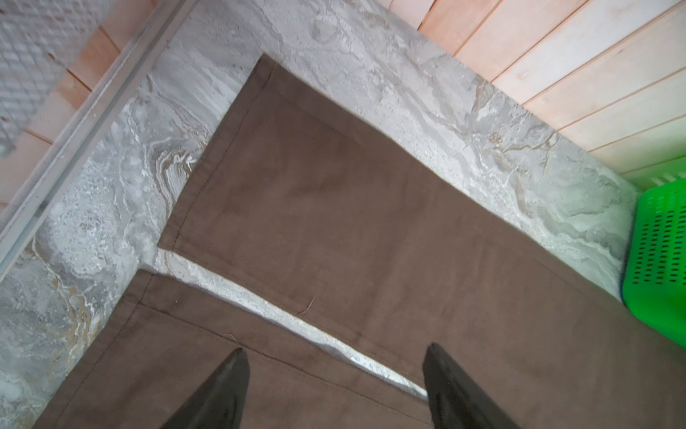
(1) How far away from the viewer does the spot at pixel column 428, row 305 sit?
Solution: About 11.3 in from the camera.
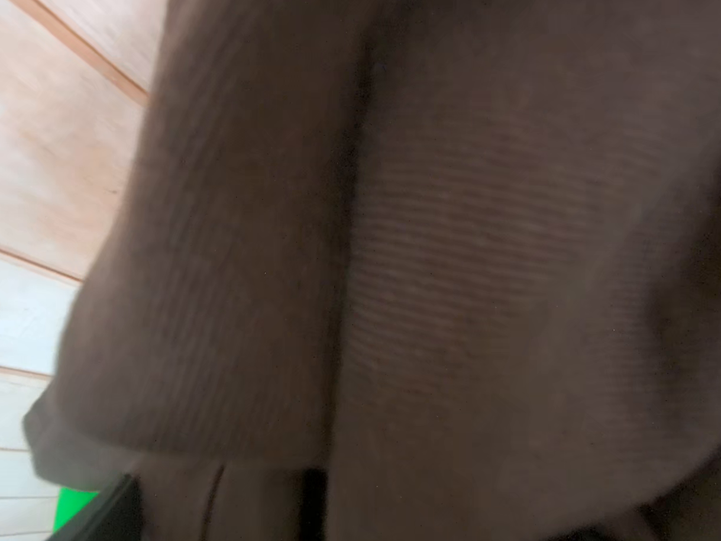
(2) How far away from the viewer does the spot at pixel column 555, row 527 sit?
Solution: About 2.6 in from the camera.
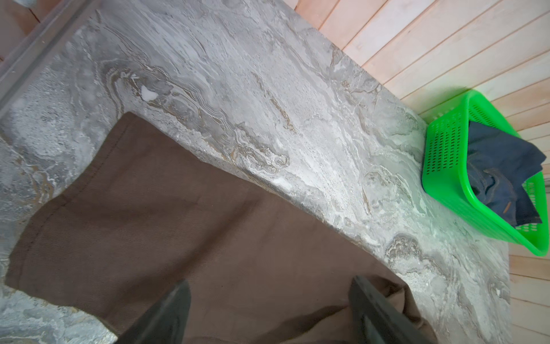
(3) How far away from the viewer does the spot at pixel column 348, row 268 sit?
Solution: About 13.2 in from the camera.
